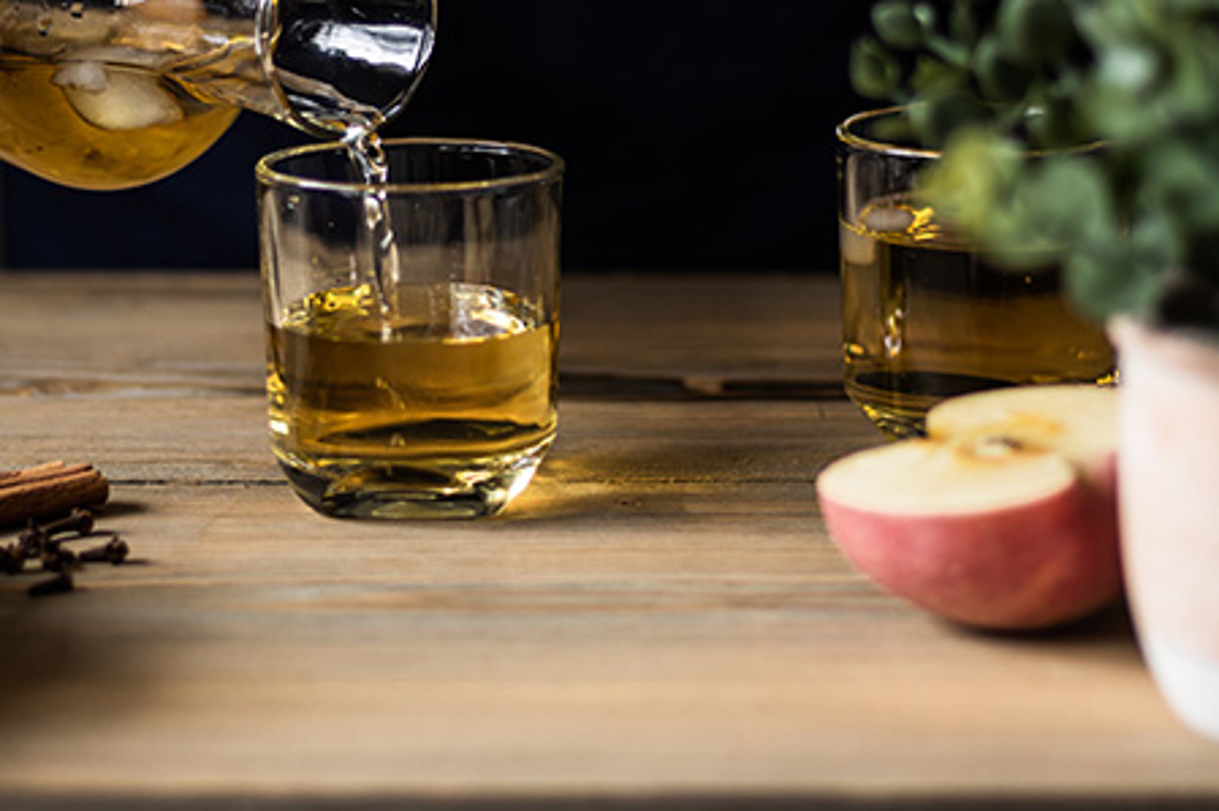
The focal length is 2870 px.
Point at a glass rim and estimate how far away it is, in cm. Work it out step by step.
Position in the image: (528, 153)
Opposite edges: (253, 169), (563, 164)
Apparent size = √((563 − 253)² + (169 − 164)²) = 310 px
Real size ≈ 8.1 cm
Distance from the camera = focal length × real size ÷ apparent size = 2870 × 8.1 ÷ 310 = 75.0 cm
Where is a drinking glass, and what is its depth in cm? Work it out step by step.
Position in the image: (411, 324)
Opposite edges: (408, 516), (414, 139)
Apparent size = √((414 − 408)² + (516 − 139)²) = 377 px
Real size ≈ 9.6 cm
Distance from the camera = focal length × real size ÷ apparent size = 2870 × 9.6 ÷ 377 = 73.1 cm
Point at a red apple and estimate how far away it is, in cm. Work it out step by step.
Position in the image: (989, 508)
Opposite edges: (829, 527), (1114, 495)
Apparent size = √((1114 − 829)² + (527 − 495)²) = 287 px
Real size ≈ 6.6 cm
Distance from the camera = focal length × real size ÷ apparent size = 2870 × 6.6 ÷ 287 = 66.0 cm
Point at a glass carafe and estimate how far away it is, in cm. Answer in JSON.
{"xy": [145, 6], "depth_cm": 78.1}
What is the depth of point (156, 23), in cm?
78.1
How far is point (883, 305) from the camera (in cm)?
76.4
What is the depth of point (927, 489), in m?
0.663
